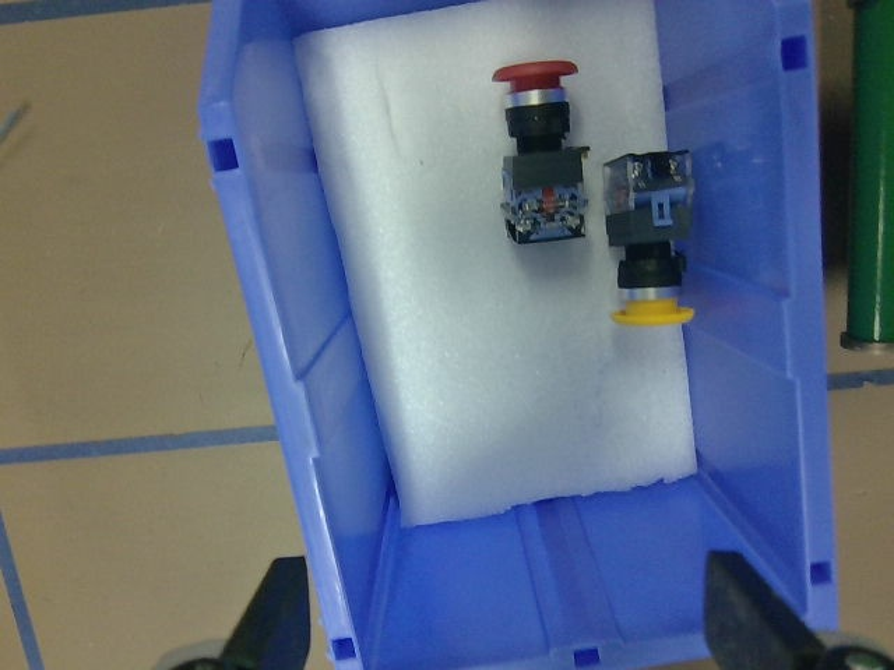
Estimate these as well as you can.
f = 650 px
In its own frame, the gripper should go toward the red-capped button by 2.7 cm to the right and 15.7 cm up.
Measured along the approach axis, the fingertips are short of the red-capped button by 13.8 cm.
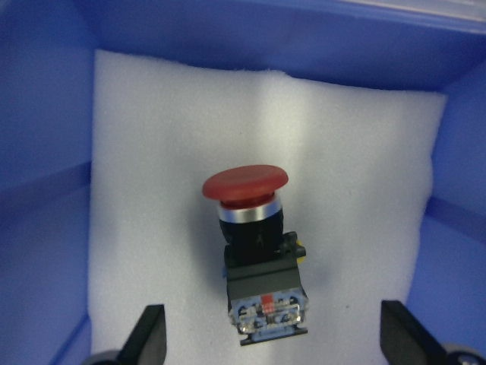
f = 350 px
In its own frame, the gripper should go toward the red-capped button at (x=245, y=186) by 1.1 cm to the left and 5.7 cm up.
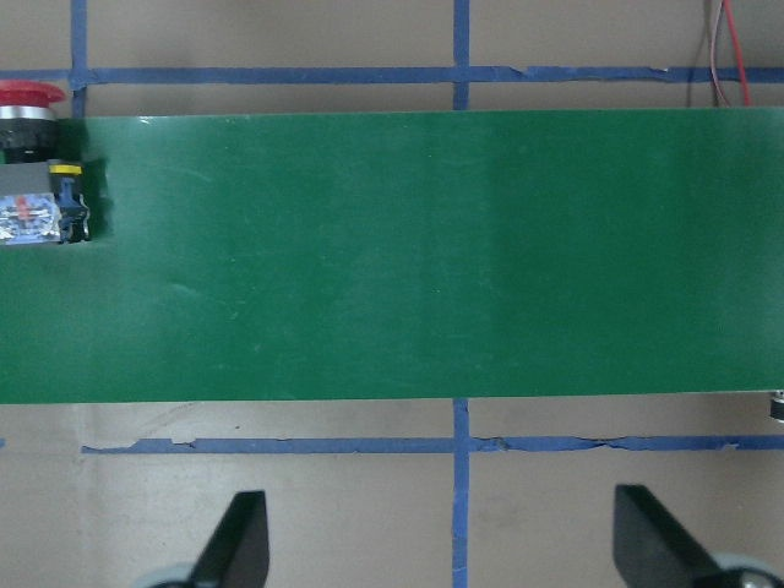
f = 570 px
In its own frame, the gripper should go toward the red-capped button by 20.8 cm to the left and 14.7 cm up.
